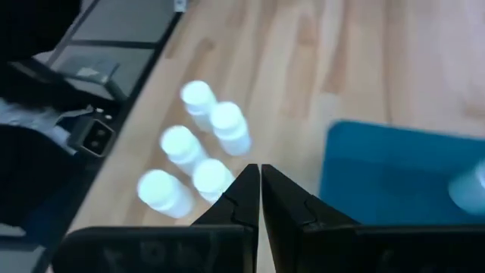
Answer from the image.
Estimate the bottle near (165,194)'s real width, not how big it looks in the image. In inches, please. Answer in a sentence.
Side to side, the width of the bottle near (165,194) is about 1.5 inches.
